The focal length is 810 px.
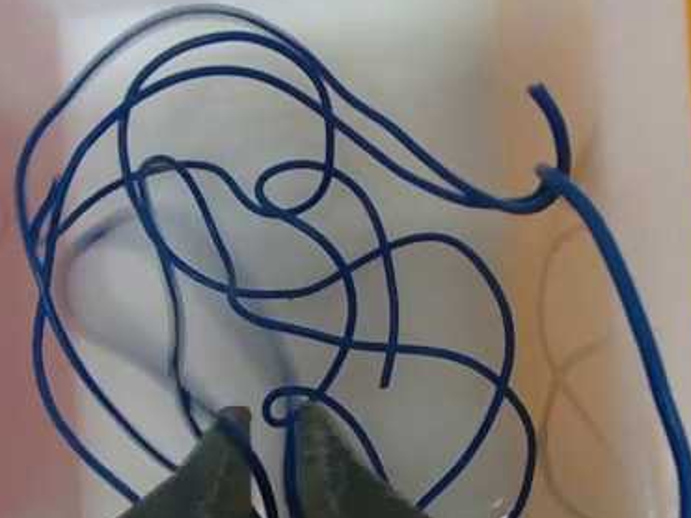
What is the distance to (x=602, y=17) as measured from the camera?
0.108m

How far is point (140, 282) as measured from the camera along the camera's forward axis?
0.174 m

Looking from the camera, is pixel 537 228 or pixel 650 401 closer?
pixel 650 401

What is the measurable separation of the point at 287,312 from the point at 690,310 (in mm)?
87

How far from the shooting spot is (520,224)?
16.4 centimetres

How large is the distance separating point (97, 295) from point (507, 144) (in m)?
0.093

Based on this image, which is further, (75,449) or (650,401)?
(75,449)

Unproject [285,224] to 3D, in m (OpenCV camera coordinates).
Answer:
(-0.013, -0.007, 0.172)

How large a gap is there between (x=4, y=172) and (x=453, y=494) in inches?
4.34

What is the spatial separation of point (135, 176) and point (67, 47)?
0.109ft

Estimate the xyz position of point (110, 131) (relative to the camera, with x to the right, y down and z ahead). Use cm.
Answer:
(-5.2, -2.8, 17.8)

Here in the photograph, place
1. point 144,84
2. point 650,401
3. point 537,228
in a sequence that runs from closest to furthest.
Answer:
point 650,401
point 537,228
point 144,84

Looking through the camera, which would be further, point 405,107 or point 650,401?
point 405,107

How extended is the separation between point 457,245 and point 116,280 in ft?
0.242

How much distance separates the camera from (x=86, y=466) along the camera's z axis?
173mm

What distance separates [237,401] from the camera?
16.8 centimetres

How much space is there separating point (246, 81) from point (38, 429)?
0.284 feet

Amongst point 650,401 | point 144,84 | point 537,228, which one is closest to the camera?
point 650,401

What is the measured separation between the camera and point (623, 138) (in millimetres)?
106

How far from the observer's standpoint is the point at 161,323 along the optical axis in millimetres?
173

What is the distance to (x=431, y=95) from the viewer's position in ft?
0.565

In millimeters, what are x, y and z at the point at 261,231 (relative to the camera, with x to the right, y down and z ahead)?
(-18, -6, 172)

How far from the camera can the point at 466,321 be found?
166 mm
